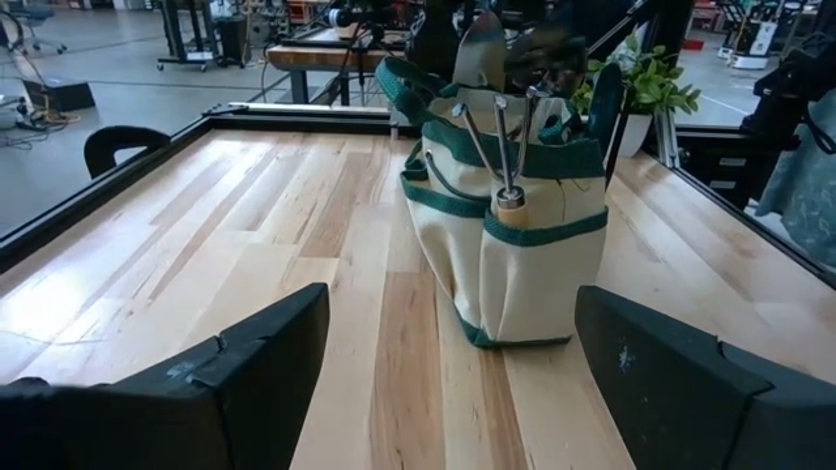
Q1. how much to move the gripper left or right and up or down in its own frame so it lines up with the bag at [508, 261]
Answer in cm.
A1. The gripper should go 4.3 cm right and 4.6 cm down.

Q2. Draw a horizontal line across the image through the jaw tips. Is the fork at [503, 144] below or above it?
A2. In the image, the fork at [503, 144] is above the jaw tips.

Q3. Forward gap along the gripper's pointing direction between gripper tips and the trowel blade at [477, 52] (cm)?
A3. That'd be 26.0 cm.

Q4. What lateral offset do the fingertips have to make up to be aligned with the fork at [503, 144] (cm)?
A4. That's 3.4 cm right.

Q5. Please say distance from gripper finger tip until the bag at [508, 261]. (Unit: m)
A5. roughly 0.155 m

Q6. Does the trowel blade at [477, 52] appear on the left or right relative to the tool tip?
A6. right

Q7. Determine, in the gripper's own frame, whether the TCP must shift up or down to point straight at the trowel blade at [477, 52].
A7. You'd move up.

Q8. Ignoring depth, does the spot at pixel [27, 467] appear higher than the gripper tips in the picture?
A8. No.

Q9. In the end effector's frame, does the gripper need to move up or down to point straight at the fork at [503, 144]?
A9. Shift up.

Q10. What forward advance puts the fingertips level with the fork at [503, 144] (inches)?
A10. 5.3 in from the fingertips.

